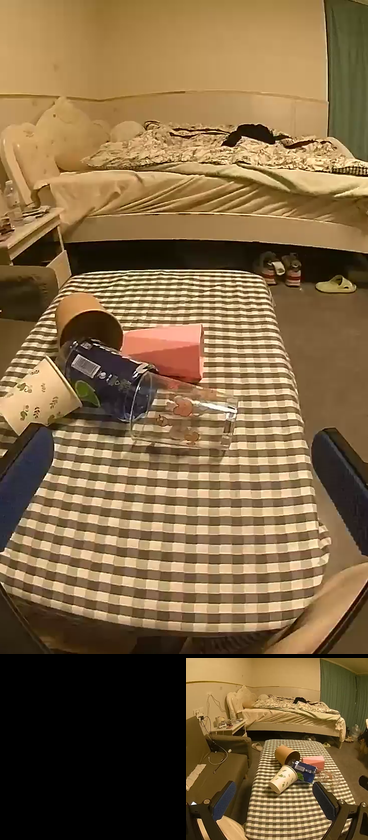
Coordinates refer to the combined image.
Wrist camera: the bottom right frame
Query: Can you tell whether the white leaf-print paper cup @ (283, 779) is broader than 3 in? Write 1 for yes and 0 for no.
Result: 0
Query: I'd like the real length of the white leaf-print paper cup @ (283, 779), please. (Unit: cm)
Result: 9.6 cm end to end.
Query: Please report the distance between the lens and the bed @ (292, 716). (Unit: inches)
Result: I'd estimate 53.2 in.
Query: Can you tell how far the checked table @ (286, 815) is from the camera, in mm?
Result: It's 233 mm away.
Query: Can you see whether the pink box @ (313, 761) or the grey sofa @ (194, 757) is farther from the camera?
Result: Probably the grey sofa.
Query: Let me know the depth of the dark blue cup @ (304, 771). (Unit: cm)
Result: Roughly 30.6 cm from the viewpoint.
